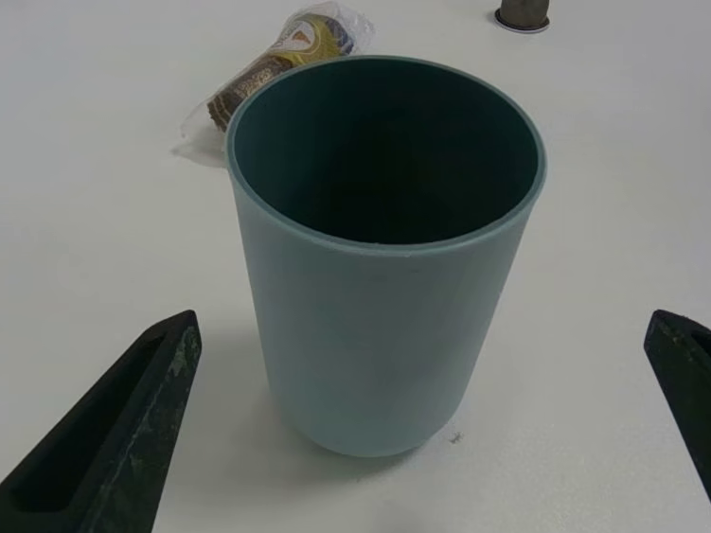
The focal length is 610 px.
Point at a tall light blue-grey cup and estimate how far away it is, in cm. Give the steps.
Location: (386, 152)
Endpoints: (366, 56), (436, 431)
Span in the image = sqrt((436 - 366)^2 + (431 - 56)^2) = 381 px
Actual span ≈ 10.7 cm
Distance from the camera = focal length * actual span / span in the image = 610 * 10.7 / 381 = 17.1 cm
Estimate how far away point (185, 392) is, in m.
0.113
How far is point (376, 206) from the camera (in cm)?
19.0
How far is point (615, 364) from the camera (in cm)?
23.0
